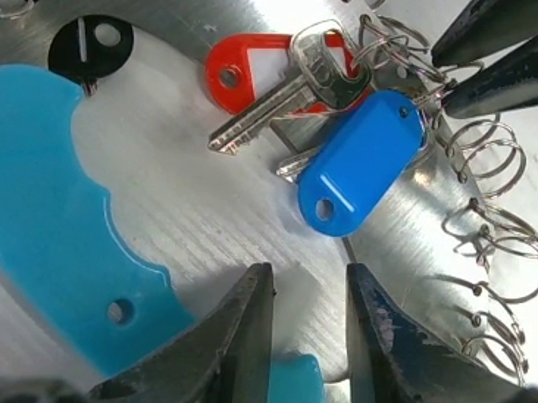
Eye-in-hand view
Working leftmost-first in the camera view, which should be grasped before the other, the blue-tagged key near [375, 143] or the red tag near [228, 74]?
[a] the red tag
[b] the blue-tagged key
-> [a]
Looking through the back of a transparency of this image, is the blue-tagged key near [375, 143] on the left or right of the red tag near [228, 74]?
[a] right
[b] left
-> [b]
